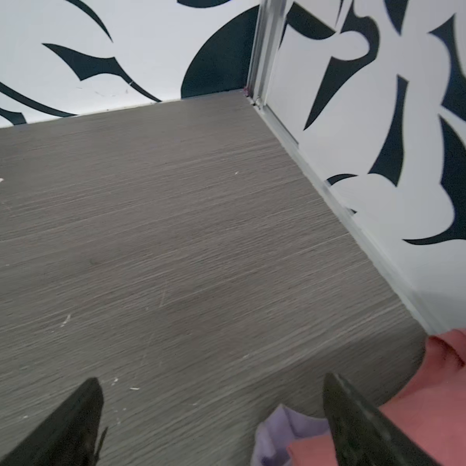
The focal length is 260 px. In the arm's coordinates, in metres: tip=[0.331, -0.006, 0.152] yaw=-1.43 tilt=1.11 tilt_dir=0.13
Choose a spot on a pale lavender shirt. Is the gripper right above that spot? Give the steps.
Pale lavender shirt: at (280, 427)
Where the gripper would land: (209, 415)
Offset right in the image ≈ 0.055 m
Offset up in the image ≈ -0.009 m
Image right, in the arm's axes = (cos(yaw), sin(yaw)) = (cos(-1.43), sin(-1.43)) = (0.140, -0.990)
Image up, in the arm's axes = (-sin(yaw), cos(yaw)) = (0.990, 0.140)
Move = offset right × image right + offset up × image up = 0.055 × (0.140, -0.990) + (-0.009) × (0.990, 0.140) = (-0.001, -0.056) m
New position = tip + move = (0.331, -0.006) + (-0.001, -0.056) = (0.330, -0.062) m
Distance to move = √((-0.001)² + (-0.056)²) = 0.056 m
Lined up (within 0.02 m)? 0.056 ≥ 0.02, so no
